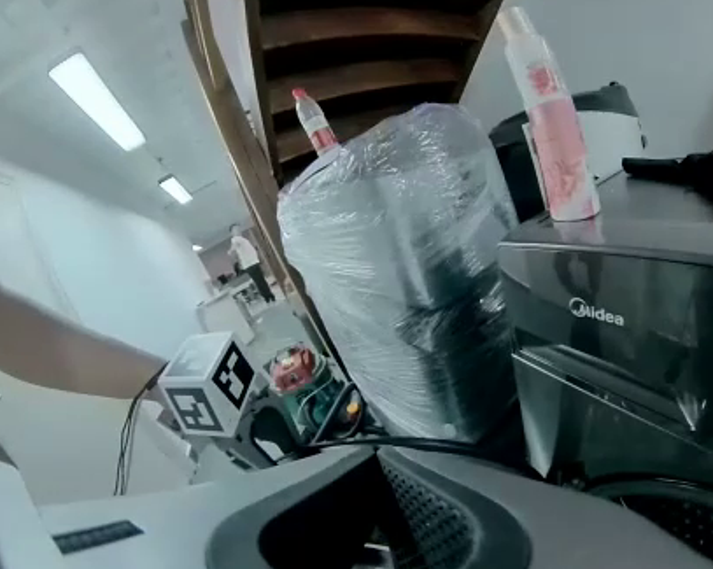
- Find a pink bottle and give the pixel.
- x=550, y=119
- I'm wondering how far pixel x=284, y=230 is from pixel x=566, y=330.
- roughly 79.1 centimeters
